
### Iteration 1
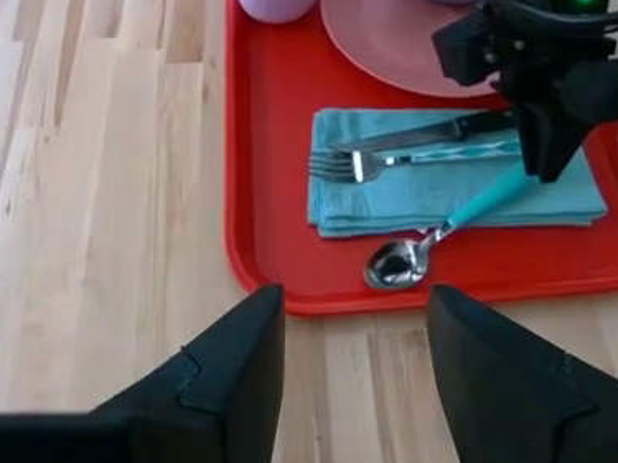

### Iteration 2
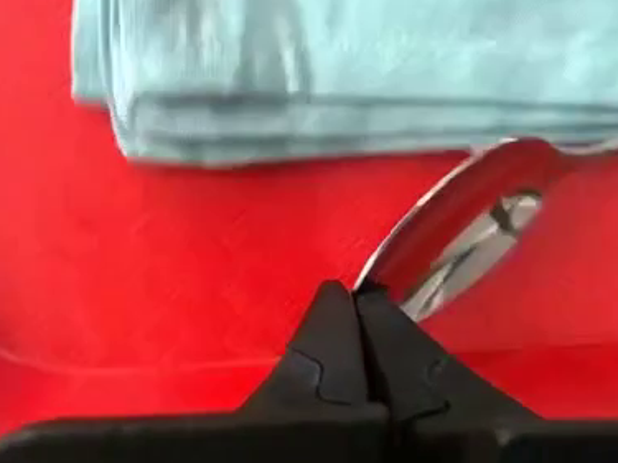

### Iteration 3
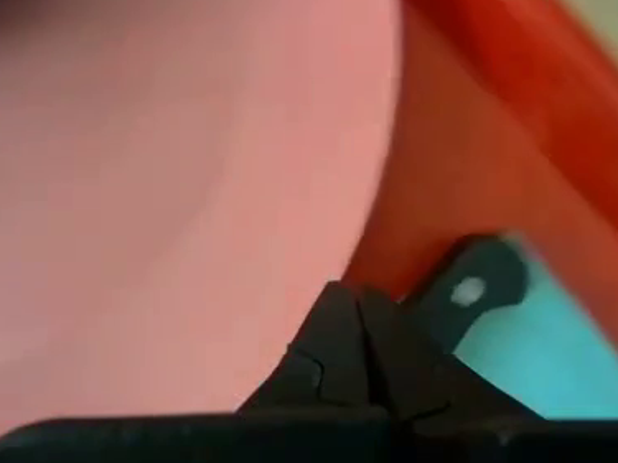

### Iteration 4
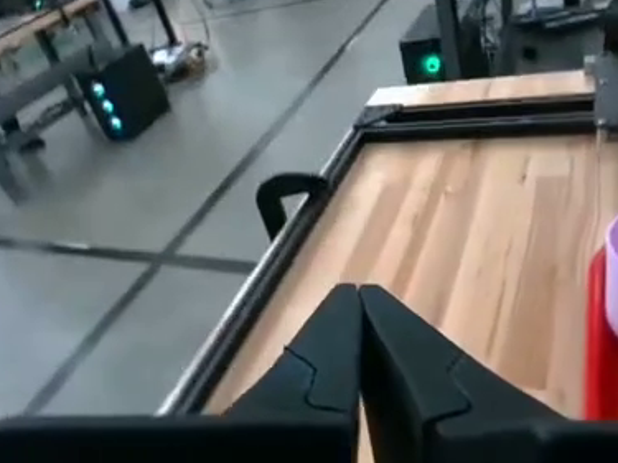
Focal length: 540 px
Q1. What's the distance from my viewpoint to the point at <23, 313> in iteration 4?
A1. The point at <23, 313> in iteration 4 sits about 2203 mm away.

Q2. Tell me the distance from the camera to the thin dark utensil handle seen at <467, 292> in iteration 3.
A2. 127 mm from the camera.

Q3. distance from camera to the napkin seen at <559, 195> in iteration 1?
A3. 438 mm, roughly.

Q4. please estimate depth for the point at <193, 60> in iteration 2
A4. The depth is 109 mm.

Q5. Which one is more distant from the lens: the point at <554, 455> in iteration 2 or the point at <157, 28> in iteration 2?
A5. That would be the point at <157, 28> in iteration 2.

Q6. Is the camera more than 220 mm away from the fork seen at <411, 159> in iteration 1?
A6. yes

